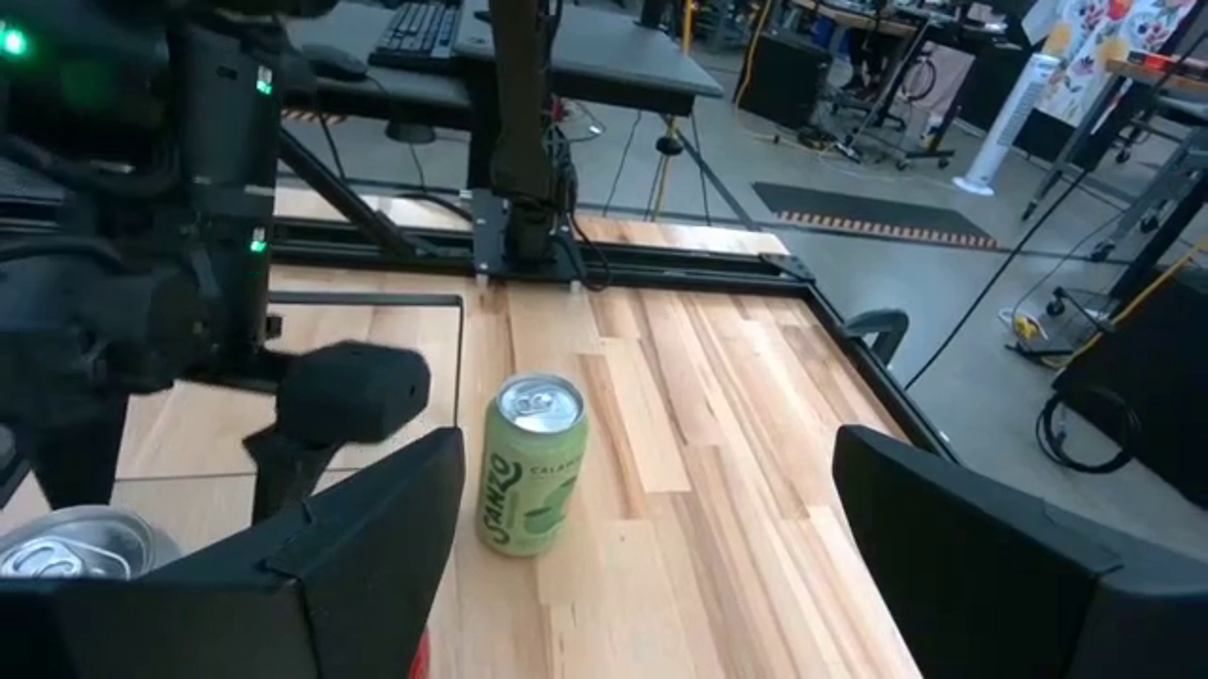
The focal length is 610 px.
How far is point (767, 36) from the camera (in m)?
4.553
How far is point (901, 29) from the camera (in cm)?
436.5
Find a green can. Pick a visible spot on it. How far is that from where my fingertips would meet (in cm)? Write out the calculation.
Where the fingertips would meet: at (659, 448), depth ≈ 10.9 cm
Green can: at (535, 463), depth ≈ 36.5 cm
Forward = object depth − fingertip depth = 36.5 − 10.9 = 25.6 cm
Right of the fingertips ≈ -5.0 cm
Down from the fingertips ≈ 5.2 cm
Total distance = √(forward² + right² + down²) = √(25.6² + (-5.0)² + 5.2²) = 26.6 cm
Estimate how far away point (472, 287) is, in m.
0.679
